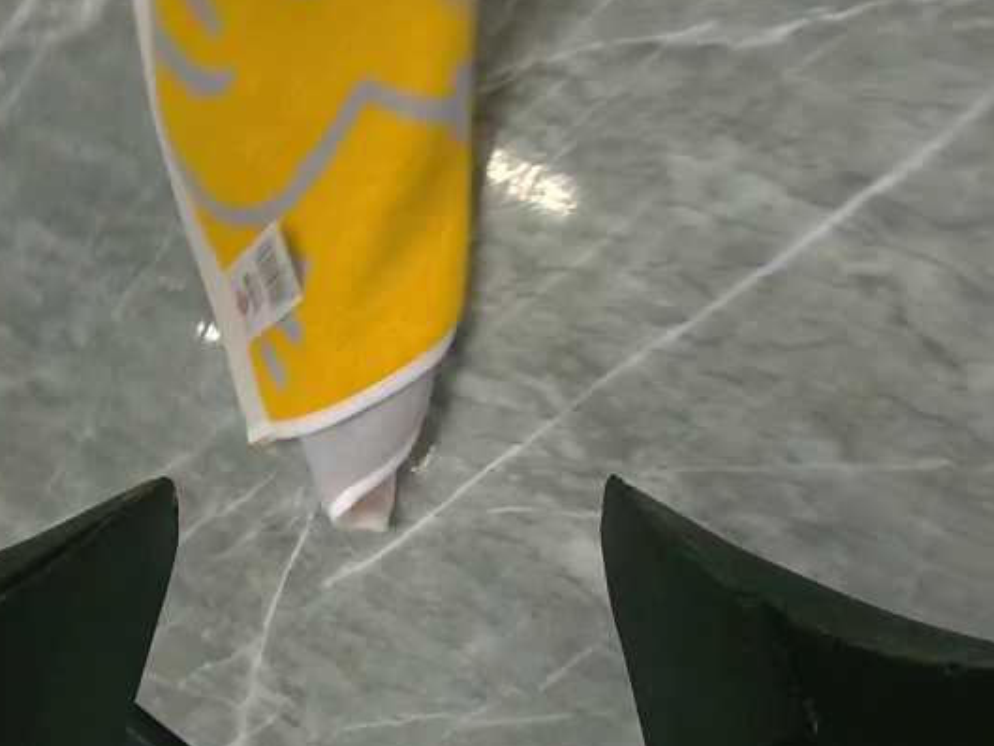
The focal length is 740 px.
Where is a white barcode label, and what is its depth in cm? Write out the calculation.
Pixel: (265, 280)
Opposite edges: (250, 246), (278, 320)
Size in pixels = sqrt((278 - 250)**2 + (320 - 246)**2) = 79 px
True size ~ 3.0 cm
Depth = focal length * true size / size in pixels = 740 * 3.0 / 79 = 28.1 cm
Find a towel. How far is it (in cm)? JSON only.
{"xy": [310, 81], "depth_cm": 24.6}
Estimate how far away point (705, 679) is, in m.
0.094
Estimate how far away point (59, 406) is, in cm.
33.3
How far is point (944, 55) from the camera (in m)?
0.224
